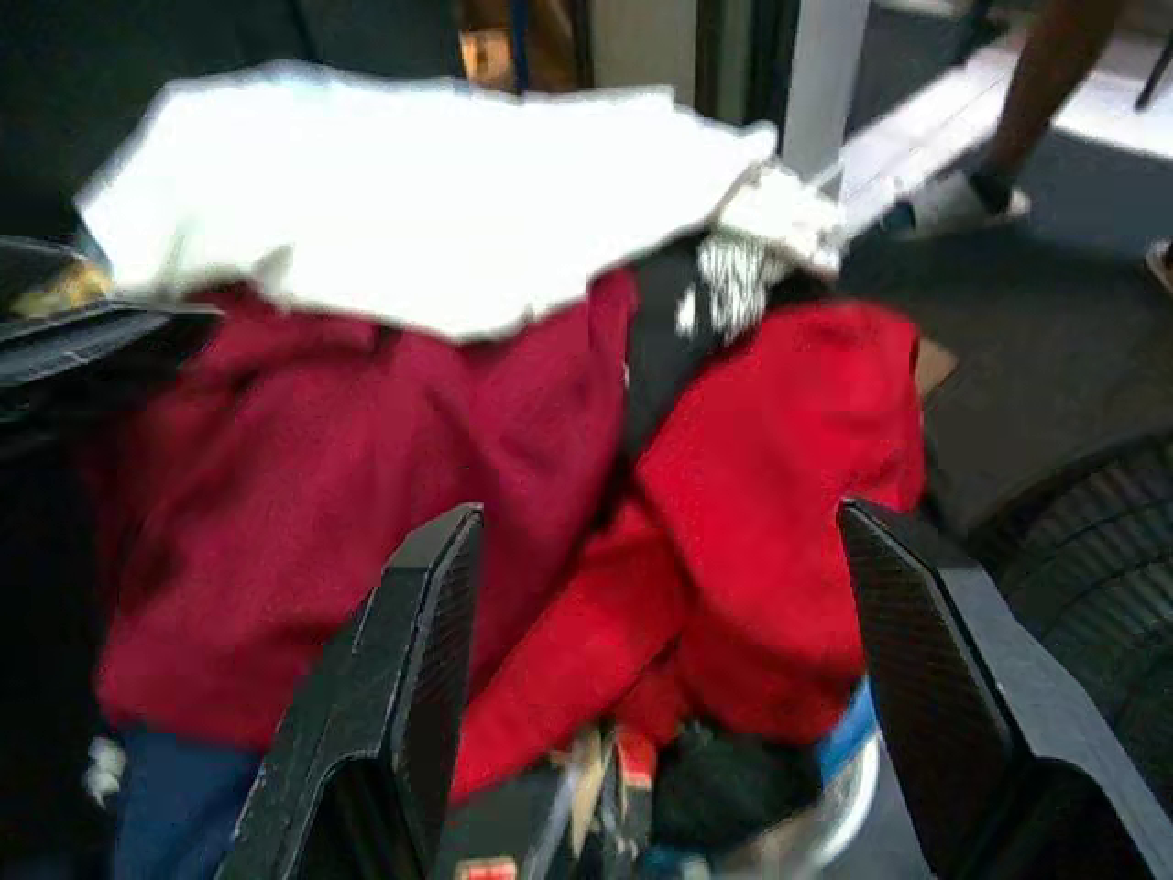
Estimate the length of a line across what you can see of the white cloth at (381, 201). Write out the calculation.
True size: about 22.9 cm
Edges: (94, 180), (700, 225)
Size in the image = sqrt((700 - 94)^2 + (225 - 180)^2) = 608 px
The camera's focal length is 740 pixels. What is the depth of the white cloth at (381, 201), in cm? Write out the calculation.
Distance from the camera = focal length * true size / size in the image = 740 * 22.9 / 608 = 27.9 cm
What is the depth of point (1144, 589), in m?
0.309
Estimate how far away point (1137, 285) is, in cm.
105.6
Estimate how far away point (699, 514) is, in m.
0.218
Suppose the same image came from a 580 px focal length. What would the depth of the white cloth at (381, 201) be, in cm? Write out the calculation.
Distance from the camera = focal length * true size / size in the image = 580 * 22.9 / 608 = 21.8 cm
